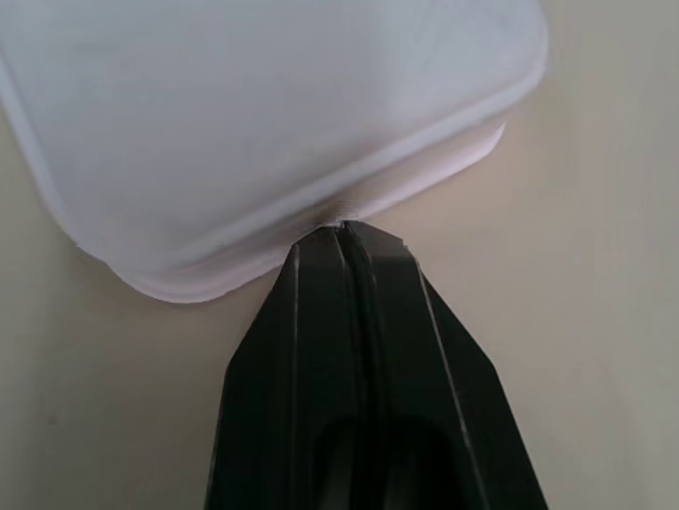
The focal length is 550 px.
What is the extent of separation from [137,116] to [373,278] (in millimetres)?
46

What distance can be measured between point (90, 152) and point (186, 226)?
2.0cm

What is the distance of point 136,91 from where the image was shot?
0.085 meters

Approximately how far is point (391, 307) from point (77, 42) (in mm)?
68

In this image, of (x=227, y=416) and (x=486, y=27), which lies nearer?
(x=227, y=416)

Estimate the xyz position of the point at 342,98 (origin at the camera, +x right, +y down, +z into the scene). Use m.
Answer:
(0.000, -0.025, 0.086)

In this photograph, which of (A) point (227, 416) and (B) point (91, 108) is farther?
(B) point (91, 108)

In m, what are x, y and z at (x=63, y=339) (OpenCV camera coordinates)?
(-0.048, 0.015, 0.093)

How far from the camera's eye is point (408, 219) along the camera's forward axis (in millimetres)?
99

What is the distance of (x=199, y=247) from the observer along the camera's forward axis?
8.0 centimetres

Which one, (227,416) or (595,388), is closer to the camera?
(227,416)

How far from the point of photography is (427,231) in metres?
0.099

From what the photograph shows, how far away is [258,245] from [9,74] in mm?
52

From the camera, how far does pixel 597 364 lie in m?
0.099

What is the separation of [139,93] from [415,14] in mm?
48

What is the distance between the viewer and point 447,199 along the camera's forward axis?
0.330ft

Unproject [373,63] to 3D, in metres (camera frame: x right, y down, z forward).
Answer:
(0.005, -0.031, 0.089)

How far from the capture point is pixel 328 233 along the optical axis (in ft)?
0.243

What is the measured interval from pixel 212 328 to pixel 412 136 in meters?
0.046

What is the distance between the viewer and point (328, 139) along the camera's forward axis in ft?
0.275

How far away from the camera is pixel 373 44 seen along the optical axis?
0.090 metres
